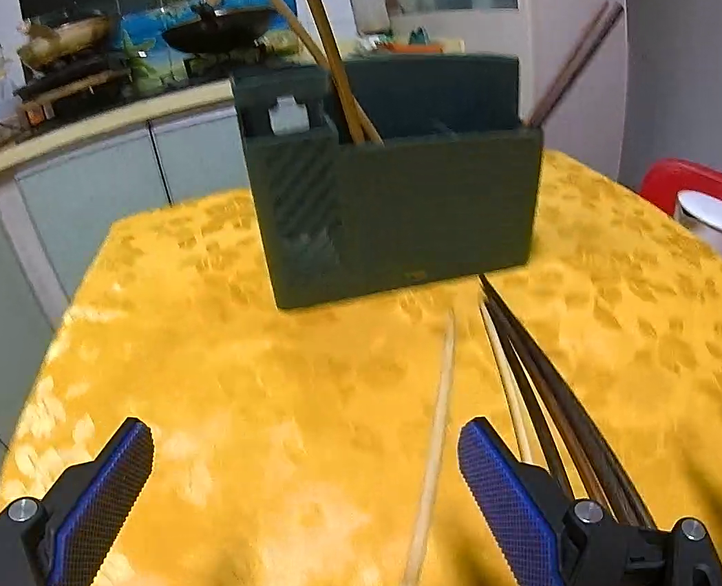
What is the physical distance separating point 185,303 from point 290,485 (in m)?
0.188

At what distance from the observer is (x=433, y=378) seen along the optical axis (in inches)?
9.54

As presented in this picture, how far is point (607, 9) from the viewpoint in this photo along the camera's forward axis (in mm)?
219

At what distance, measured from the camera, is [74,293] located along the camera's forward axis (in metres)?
0.931

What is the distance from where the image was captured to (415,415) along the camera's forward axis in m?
0.220

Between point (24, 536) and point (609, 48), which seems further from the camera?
point (609, 48)

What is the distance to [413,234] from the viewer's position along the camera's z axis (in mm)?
289

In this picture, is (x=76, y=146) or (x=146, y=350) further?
(x=76, y=146)

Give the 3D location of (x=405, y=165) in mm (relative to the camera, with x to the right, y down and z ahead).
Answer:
(29, -79, 256)

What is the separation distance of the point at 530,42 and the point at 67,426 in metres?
0.901

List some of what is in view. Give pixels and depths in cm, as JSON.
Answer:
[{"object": "dark green utensil holder", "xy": [400, 212], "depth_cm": 27.7}, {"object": "yellow tablecloth", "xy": [200, 377], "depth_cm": 25.0}, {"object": "single pale chopstick", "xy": [433, 470], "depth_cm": 19.0}]

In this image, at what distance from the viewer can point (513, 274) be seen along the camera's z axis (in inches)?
12.78

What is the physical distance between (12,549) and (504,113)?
35.6cm

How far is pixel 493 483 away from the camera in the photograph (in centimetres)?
9.4

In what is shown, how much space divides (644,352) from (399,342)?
0.175 metres

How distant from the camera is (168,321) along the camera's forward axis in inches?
11.78

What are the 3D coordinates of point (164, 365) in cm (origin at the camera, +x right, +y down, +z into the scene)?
(-13.1, 4.9, 26.0)
